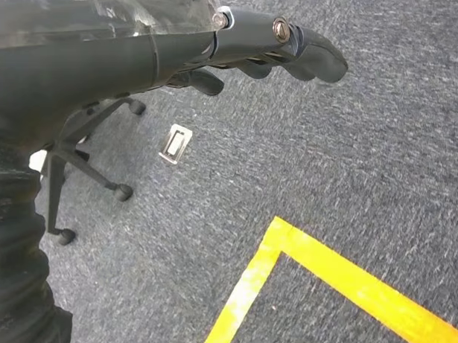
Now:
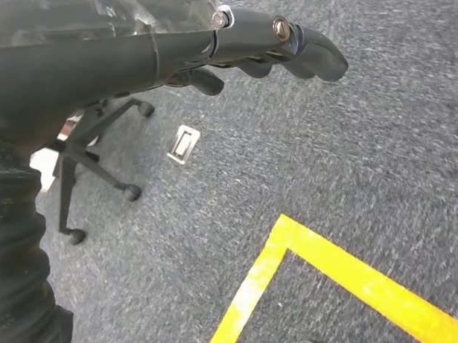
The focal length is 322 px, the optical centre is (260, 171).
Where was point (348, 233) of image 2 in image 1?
[343, 237]
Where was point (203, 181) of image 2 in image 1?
[196, 182]
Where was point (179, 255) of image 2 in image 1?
[171, 257]
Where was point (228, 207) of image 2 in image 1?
[221, 209]
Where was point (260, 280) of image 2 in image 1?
[254, 283]
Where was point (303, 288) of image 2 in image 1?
[297, 291]
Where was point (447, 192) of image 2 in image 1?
[442, 196]
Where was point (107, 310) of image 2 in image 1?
[98, 312]
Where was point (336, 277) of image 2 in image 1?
[331, 280]
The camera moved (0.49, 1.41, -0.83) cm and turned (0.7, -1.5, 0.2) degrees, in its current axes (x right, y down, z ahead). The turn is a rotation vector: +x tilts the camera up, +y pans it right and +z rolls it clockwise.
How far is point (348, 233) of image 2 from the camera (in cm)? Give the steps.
Same point in image 1: (343, 237)
Lens distortion: small
Without the rotation = (343, 237) rotated by (-0.7, 1.5, -0.2) degrees = (353, 241)
Parallax in y = 241 - 233 = 8 px, too small to triangulate
Depth by eye ≈ 65.6 cm
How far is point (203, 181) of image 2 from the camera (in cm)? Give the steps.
Same point in image 1: (196, 182)
Lens distortion: small
Without the rotation = (196, 182) rotated by (-0.7, 1.5, -0.2) degrees = (205, 186)
Parallax in y = 186 - 181 = 5 px, too small to triangulate
Depth by eye ≈ 100.4 cm
